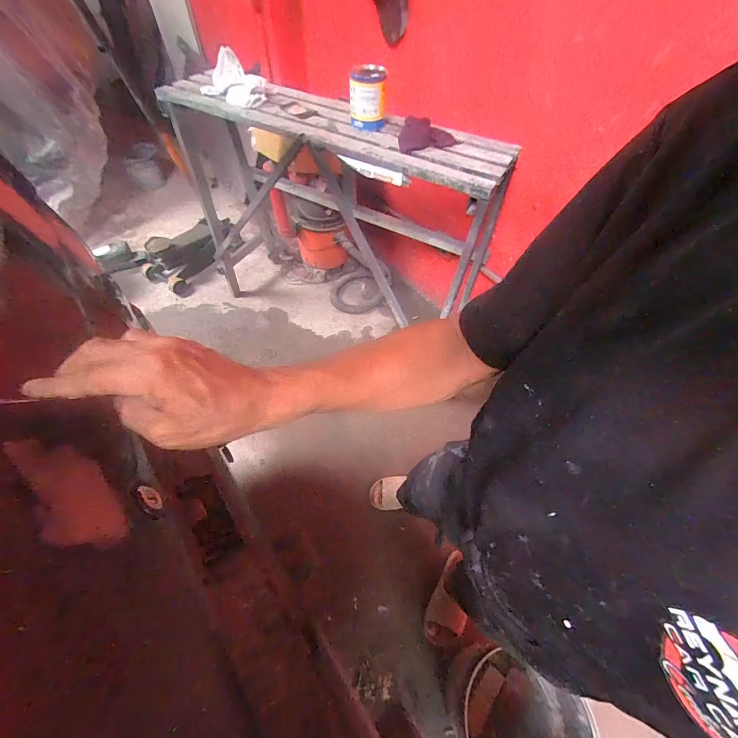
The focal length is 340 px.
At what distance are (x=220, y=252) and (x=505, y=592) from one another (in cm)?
162.1

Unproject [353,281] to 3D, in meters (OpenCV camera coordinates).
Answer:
(-0.088, -0.494, 1.919)

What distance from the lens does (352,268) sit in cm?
193.7

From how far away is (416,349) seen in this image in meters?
0.342

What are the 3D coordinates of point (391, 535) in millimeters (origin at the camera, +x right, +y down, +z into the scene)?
(88, 641, 1313)

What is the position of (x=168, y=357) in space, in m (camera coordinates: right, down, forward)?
(-0.135, -0.008, 0.230)

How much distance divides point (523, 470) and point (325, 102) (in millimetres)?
1256

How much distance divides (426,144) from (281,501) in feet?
4.049

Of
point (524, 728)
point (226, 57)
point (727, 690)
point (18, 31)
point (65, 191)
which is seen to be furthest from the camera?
point (65, 191)

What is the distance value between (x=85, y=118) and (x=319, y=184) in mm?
1310

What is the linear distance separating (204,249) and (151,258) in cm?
25.6

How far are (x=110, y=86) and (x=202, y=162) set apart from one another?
0.536m

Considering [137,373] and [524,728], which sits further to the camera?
[524,728]

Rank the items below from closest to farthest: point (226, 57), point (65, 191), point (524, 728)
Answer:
1. point (524, 728)
2. point (226, 57)
3. point (65, 191)

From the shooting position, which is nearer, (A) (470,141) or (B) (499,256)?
(A) (470,141)

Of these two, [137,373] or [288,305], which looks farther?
[288,305]

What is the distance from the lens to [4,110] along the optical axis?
1.569 m

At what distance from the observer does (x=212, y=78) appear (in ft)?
3.479

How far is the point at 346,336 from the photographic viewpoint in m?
1.775

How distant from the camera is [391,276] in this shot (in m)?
1.883

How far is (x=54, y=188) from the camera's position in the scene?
1.937 metres

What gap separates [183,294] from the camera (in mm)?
1865

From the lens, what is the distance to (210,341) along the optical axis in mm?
1726
